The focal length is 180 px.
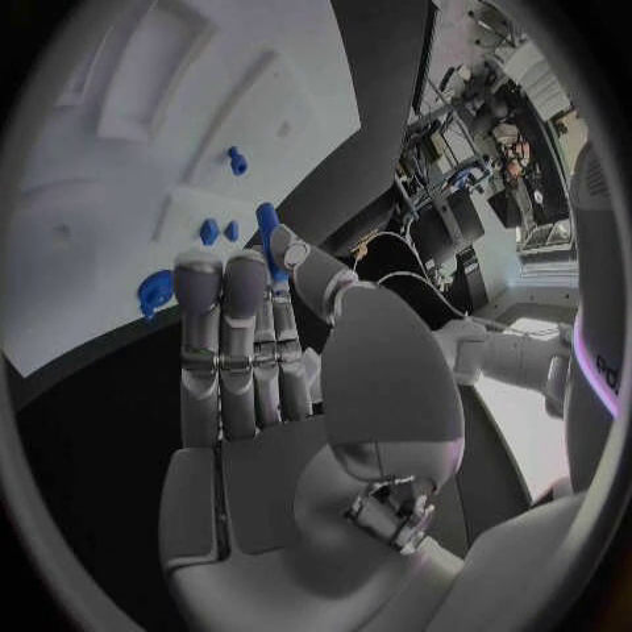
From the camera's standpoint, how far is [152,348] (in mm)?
504

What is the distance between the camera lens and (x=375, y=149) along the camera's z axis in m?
0.258

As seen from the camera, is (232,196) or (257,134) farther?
(232,196)

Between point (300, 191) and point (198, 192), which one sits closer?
point (198, 192)

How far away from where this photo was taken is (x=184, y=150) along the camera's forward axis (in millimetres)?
91

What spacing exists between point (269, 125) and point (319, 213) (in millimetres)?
300

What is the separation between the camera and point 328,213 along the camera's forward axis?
0.439 metres

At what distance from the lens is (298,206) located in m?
0.305

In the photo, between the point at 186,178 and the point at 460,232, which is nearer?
the point at 186,178

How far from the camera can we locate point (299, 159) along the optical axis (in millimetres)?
188

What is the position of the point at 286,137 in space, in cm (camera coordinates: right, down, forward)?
(-2.4, -14.3, 14.3)

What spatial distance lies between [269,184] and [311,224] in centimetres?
25.3

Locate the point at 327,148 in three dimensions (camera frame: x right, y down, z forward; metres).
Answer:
(0.022, -0.179, 0.196)

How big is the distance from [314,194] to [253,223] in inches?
4.87

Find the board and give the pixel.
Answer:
(79, 236)

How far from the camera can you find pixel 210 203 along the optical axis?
15.7 centimetres

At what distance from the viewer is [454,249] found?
38.42 inches

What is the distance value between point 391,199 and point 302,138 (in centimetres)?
132.4
